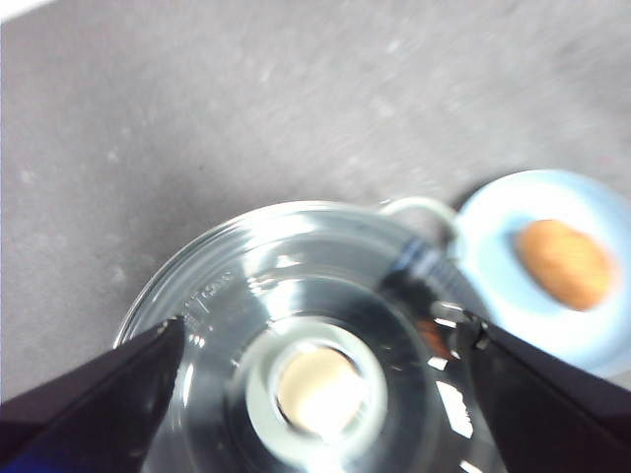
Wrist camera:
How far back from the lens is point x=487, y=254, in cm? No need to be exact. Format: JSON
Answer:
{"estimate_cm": 44}
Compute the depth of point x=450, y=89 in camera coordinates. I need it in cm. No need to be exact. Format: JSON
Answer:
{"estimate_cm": 52}
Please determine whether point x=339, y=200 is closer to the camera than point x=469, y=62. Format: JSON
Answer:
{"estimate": true}
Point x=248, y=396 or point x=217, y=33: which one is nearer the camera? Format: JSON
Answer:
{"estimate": "point x=248, y=396"}
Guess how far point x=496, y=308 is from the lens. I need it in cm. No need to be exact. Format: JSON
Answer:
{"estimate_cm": 43}
